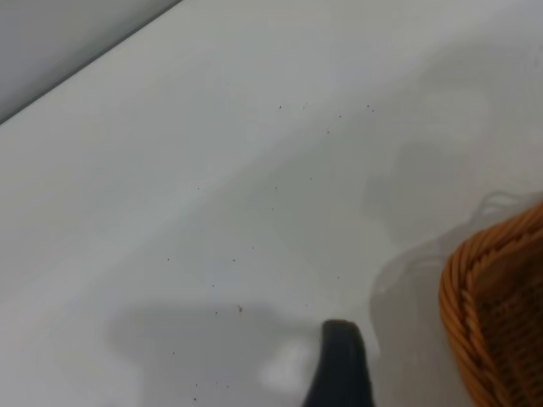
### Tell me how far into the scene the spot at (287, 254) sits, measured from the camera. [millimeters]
369 mm.

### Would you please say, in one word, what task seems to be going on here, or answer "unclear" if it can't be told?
Unclear

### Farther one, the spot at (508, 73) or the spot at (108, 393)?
The spot at (508, 73).

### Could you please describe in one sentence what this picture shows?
The picture shows a speckled, pale surface with shadows across it, part of a brown woven basket at the right edge, and a blurry dark object at the bottom.

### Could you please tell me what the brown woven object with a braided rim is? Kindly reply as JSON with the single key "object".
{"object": "basket"}

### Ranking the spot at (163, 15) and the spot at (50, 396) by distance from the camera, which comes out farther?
The spot at (163, 15).

